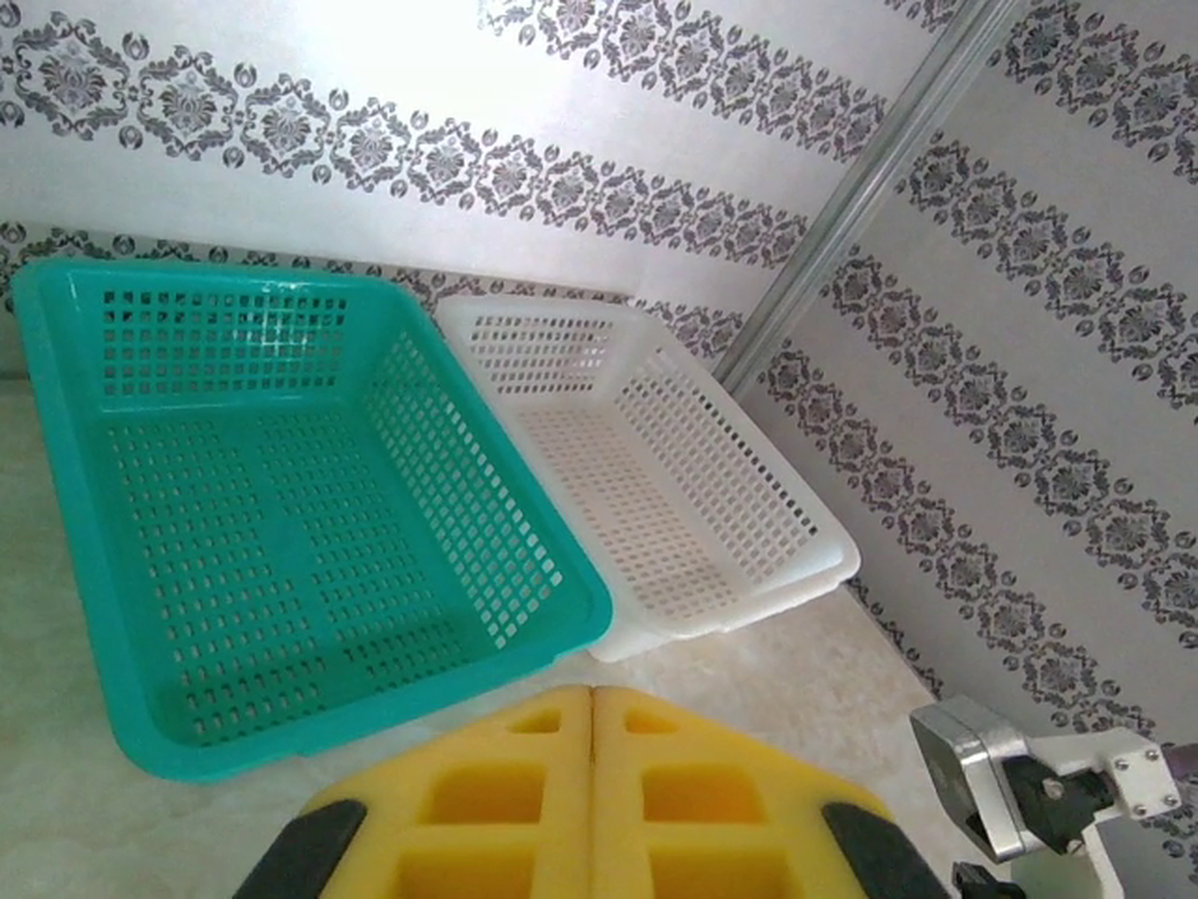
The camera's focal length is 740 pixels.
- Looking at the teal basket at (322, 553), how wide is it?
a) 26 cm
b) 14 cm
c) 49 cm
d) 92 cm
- a)
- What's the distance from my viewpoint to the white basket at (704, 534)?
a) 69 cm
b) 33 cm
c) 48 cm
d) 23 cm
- a)
